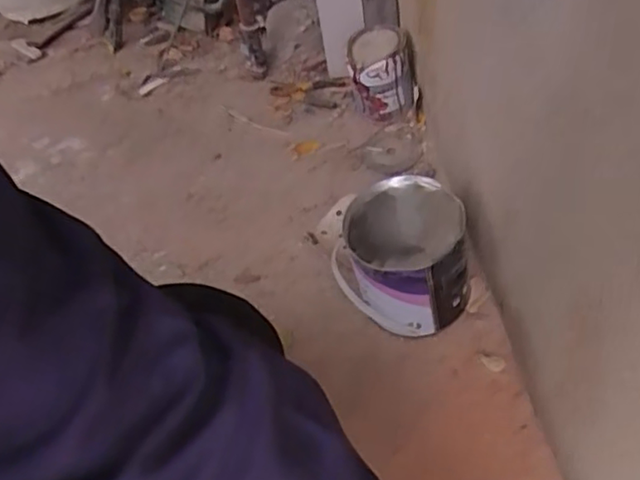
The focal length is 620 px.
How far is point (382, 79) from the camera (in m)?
1.042
